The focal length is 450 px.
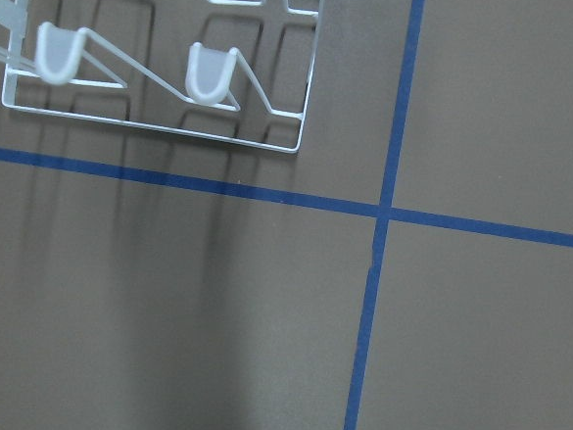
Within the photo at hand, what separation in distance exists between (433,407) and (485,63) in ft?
0.903

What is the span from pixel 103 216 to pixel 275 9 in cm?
21.0

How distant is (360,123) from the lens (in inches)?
13.90

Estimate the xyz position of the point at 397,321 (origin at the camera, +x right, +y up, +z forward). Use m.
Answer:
(0.087, -0.084, 0.358)

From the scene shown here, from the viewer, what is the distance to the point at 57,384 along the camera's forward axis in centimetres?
35.7

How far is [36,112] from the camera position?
1.142 ft

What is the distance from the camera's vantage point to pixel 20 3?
0.340m

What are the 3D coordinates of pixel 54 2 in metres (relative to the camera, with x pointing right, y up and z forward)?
(-0.179, 0.164, 0.348)

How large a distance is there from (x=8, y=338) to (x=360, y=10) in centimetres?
37.7

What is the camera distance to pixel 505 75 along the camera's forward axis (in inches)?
13.91

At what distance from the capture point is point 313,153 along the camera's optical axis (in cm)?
35.4

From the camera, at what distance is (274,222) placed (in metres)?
0.355

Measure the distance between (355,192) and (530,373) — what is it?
20.1cm

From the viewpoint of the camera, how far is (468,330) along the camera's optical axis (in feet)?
1.177

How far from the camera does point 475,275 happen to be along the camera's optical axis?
35.8 centimetres

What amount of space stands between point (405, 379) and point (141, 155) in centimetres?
27.2

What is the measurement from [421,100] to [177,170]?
0.199 meters

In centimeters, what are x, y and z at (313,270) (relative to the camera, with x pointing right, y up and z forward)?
(2.2, -4.4, 35.7)
